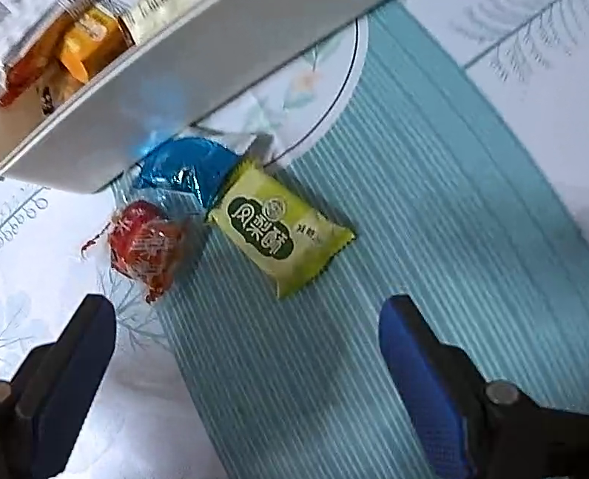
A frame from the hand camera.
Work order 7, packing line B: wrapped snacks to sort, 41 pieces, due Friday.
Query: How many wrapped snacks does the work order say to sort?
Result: 41 pieces
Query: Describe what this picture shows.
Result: A gripper is held above a table with a ribbed cloth on it, where a few small wrapped items lie beside a white box holding more packets.
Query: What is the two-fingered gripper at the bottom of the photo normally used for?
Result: Grasping and picking up objects
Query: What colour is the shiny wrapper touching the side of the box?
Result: Blue
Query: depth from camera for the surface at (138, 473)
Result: approximately 0.257 metres
